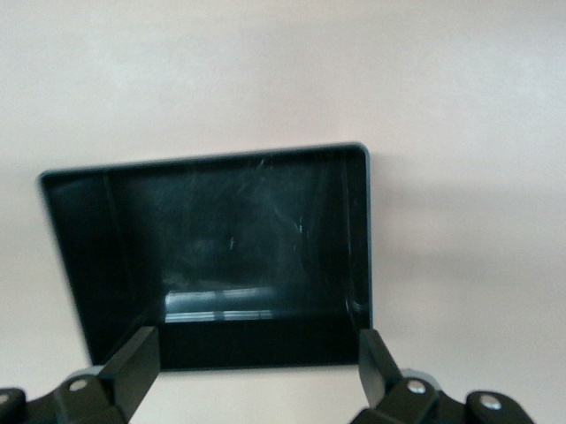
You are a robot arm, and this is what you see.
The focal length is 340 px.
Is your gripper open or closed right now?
My gripper is open, with its two fingers spread apart.
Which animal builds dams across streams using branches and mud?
Beavers build dams across streams using branches and mud.
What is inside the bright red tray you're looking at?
The tray is black, not red, and looks empty.
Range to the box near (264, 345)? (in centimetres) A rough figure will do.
approx. 40 cm
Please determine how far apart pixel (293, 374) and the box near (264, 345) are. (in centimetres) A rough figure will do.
approx. 12 cm
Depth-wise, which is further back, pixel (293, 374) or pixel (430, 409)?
pixel (293, 374)
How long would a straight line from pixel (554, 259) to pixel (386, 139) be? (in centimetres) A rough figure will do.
approx. 26 cm
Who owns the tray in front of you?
I can't tell from the photo.
